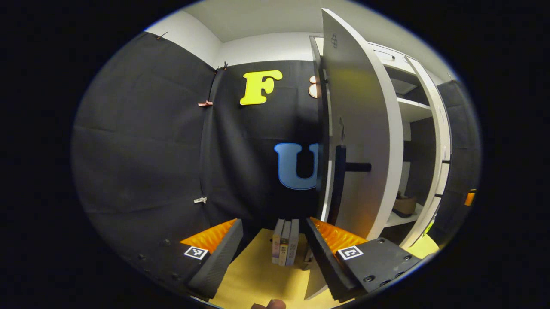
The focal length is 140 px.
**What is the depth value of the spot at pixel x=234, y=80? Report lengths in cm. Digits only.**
86.2

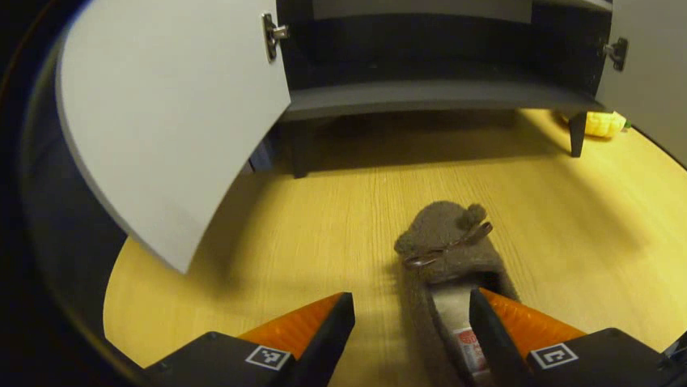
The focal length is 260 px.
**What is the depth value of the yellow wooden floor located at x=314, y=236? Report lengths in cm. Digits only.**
31.4

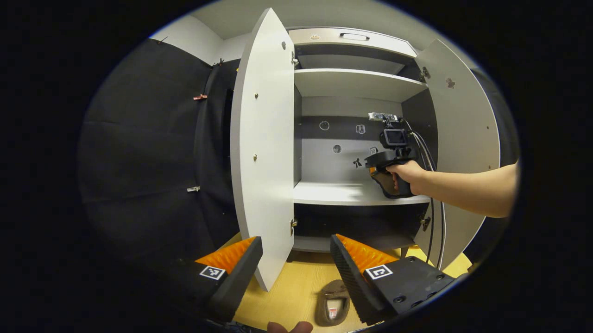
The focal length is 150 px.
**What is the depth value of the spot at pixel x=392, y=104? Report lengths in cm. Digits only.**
54.4

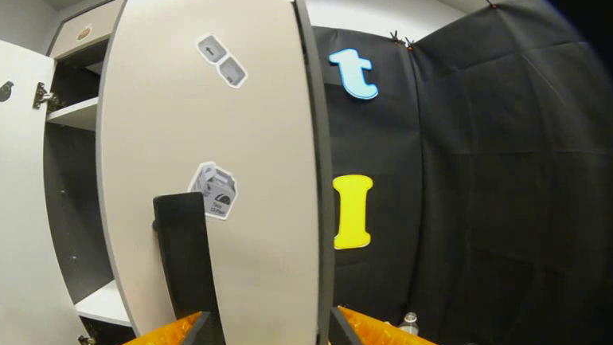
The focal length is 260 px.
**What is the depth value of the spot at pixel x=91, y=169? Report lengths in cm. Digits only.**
45.5

